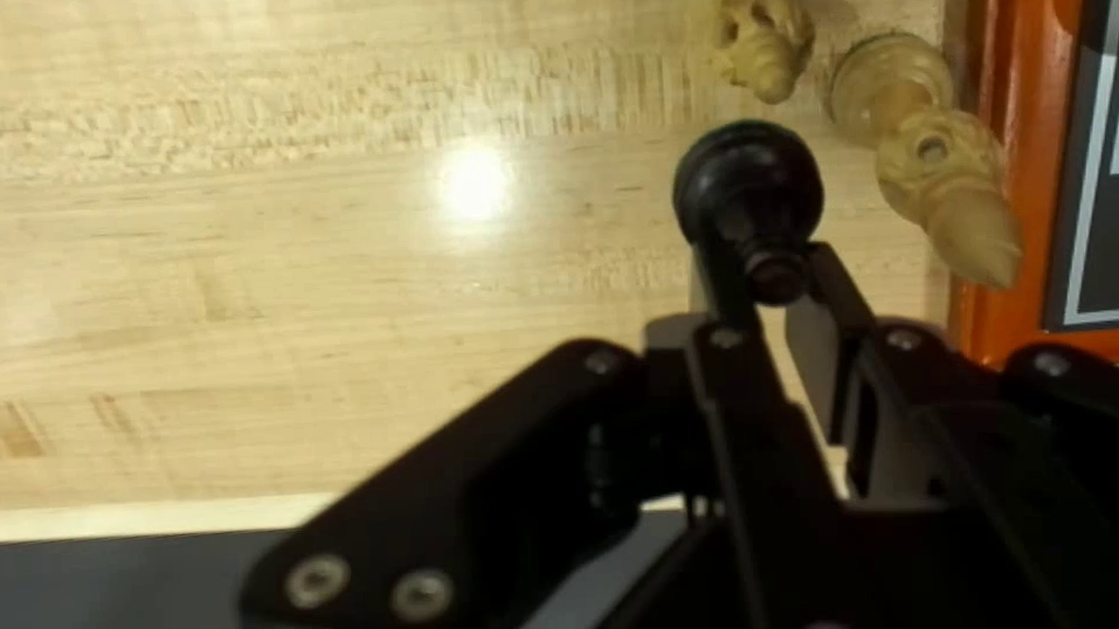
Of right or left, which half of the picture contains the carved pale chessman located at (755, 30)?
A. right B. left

A. right

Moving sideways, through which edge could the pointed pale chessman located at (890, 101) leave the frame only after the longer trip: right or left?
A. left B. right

A. left

